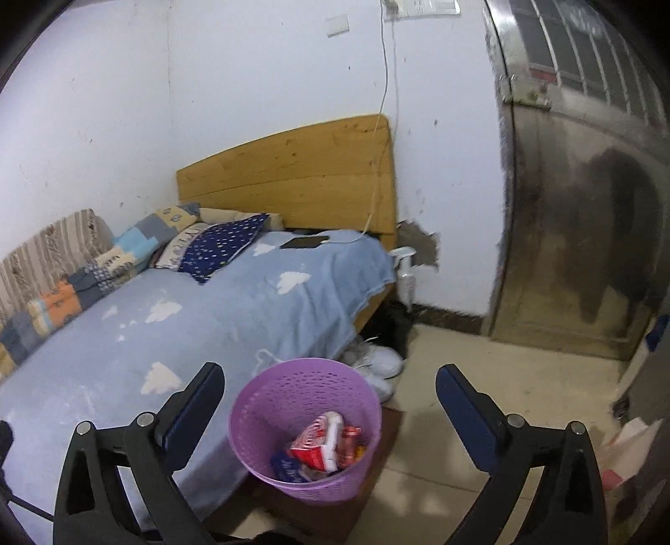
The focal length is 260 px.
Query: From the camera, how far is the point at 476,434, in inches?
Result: Around 2.6 inches
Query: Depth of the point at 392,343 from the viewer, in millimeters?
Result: Around 823 millimeters
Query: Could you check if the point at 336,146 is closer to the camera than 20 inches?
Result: No
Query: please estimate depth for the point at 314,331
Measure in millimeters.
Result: Around 527 millimeters
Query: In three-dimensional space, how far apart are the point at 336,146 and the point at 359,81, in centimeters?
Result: Around 25.5 centimeters
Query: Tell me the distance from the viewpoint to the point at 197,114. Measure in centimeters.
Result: Around 102.2 centimeters
